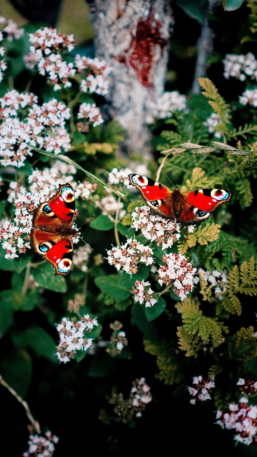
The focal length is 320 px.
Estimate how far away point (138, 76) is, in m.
0.261
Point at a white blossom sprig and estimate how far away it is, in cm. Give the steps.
Pixel: (155, 227)
Edges: (132, 212), (177, 240)
Size in pixels = sqrt((177 - 132)^2 + (240 - 212)^2) = 53 px
Real size: about 2.9 cm
Depth = focal length * real size / size in pixels = 320 * 2.9 / 53 = 17.5 cm
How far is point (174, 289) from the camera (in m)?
0.169
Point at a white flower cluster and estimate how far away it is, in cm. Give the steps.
Pixel: (50, 55)
Edges: (40, 28), (64, 88)
Size in pixels = sqrt((64 - 40)^2 + (88 - 28)^2) = 65 px
Real size: about 4.2 cm
Depth = focal length * real size / size in pixels = 320 * 4.2 / 65 = 20.7 cm
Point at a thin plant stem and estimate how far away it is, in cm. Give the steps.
Pixel: (80, 168)
Edges: (33, 146), (128, 202)
Size in pixels = sqrt((128 - 33)^2 + (202 - 146)^2) = 110 px
Real size: about 6.3 cm
Depth = focal length * real size / size in pixels = 320 * 6.3 / 110 = 18.3 cm
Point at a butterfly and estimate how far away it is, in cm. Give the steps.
Pixel: (179, 201)
Edges: (130, 184), (230, 200)
Size in pixels = sqrt((230 - 130)^2 + (200 - 184)^2) = 101 px
Real size: about 5.4 cm
Depth = focal length * real size / size in pixels = 320 * 5.4 / 101 = 17.1 cm
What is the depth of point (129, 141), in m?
0.289
